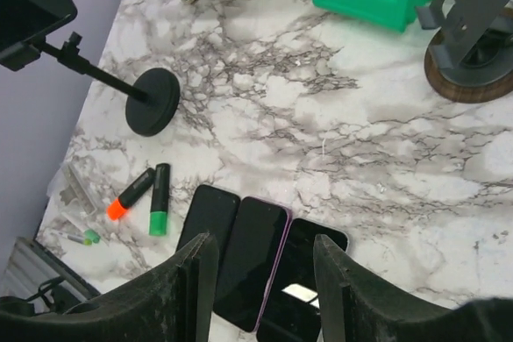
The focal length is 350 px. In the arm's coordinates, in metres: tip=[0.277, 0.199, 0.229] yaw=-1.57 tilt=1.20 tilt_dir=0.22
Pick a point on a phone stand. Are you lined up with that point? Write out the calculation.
Phone stand: at (483, 51)
Spot straight below the gripper: (384, 269)
Gap right in the picture ≈ 0.111 m
Gap up in the picture ≈ 0.186 m
Picture right, in the arm's axes = (cos(yaw), sin(yaw)) = (cos(-1.57), sin(-1.57)) = (0.001, -1.000)
Picture up, in the arm's axes = (-sin(yaw), cos(yaw)) = (1.000, 0.001)
Move = gap right × picture right + gap up × picture up = 0.111 × (0.001, -1.000) + 0.186 × (1.000, 0.001) = (0.186, -0.111) m
Goal = tip + move = (0.277, 0.199) + (0.186, -0.111) = (0.463, 0.088) m
Length of the move = √(0.186² + (-0.111)²) = 0.217 m
Lined up (within 0.02 m)? 0.217 ≥ 0.02, so no
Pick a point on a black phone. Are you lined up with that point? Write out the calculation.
Black phone: at (213, 209)
Spot straight below the gripper: (384, 269)
Gap right in the picture ≈ -0.201 m
Gap up in the picture ≈ 0.083 m
Picture right, in the arm's axes = (cos(yaw), sin(yaw)) = (cos(-1.57), sin(-1.57)) = (0.001, -1.000)
Picture up, in the arm's axes = (-sin(yaw), cos(yaw)) = (1.000, 0.001)
Move = gap right × picture right + gap up × picture up = -0.201 × (0.001, -1.000) + 0.083 × (1.000, 0.001) = (0.083, 0.201) m
Goal = tip + move = (0.277, 0.199) + (0.083, 0.201) = (0.360, 0.400) m
Length of the move = √(0.083² + 0.201²) = 0.217 m
Lined up (within 0.02 m)? 0.217 ≥ 0.02, so no
